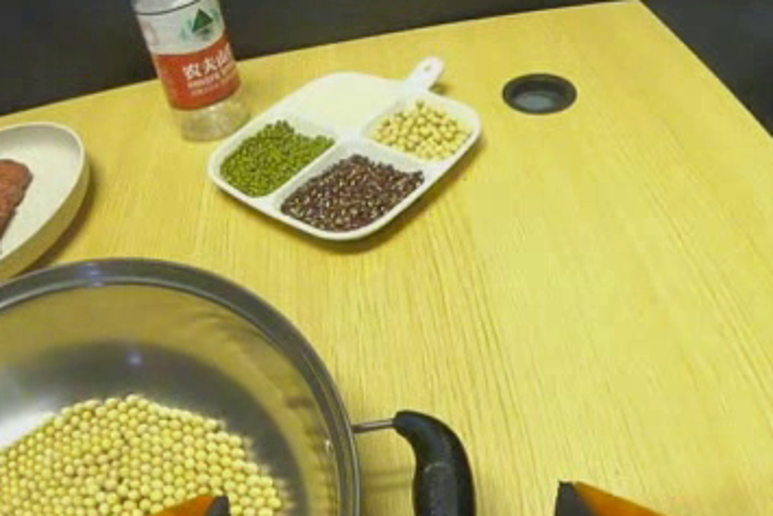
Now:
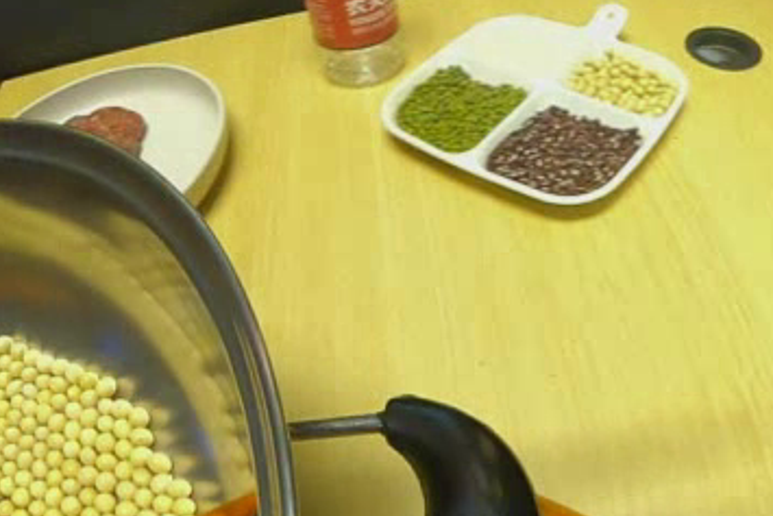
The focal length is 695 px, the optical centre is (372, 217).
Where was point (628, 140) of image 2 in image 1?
[411, 182]
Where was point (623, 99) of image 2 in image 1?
[420, 145]
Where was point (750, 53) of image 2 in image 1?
[565, 96]
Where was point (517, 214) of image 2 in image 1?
[303, 249]
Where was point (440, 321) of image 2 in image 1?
hidden
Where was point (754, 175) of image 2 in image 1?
[530, 210]
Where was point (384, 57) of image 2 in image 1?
[230, 114]
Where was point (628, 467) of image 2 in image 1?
hidden
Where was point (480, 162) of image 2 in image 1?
[276, 204]
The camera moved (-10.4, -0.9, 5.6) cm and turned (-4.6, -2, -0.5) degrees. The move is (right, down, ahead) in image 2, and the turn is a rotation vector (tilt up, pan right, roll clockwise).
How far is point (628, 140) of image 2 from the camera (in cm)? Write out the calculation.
Match in image 1: (411, 182)
Lens distortion: too large to triangulate
Depth: about 36.7 cm
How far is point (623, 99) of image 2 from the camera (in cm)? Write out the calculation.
Match in image 1: (420, 145)
Lens distortion: too large to triangulate
Depth: about 39.8 cm
